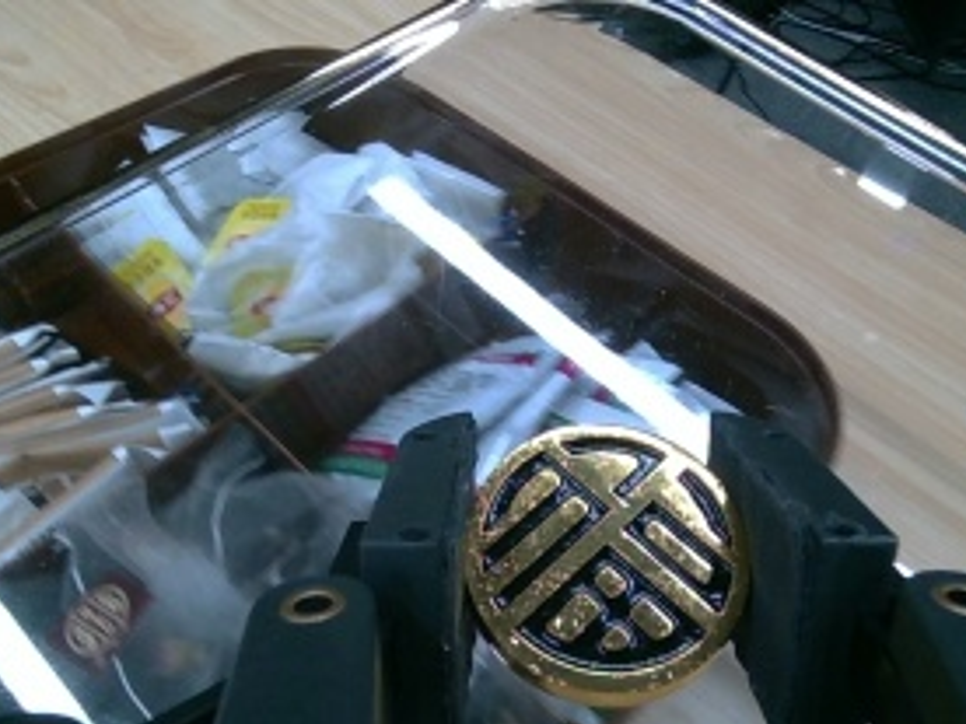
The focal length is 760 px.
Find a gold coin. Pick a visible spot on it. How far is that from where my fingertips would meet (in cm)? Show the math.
Where the fingertips would meet: at (586, 478), depth ≈ 11.2 cm
Gold coin: at (603, 557), depth ≈ 8.9 cm
Ahead = object depth − fingertip depth = 8.9 − 11.2 = -2.3 cm
Right of the fingertips ≈ 0.0 cm
Down from the fingertips ≈ 0.8 cm
Total distance = √(ahead² + right² + down²) = √((-2.3)² + 0.0² + 0.8²) = 2.4 cm
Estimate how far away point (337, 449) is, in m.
0.211
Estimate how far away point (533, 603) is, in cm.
8.7
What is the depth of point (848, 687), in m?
0.075
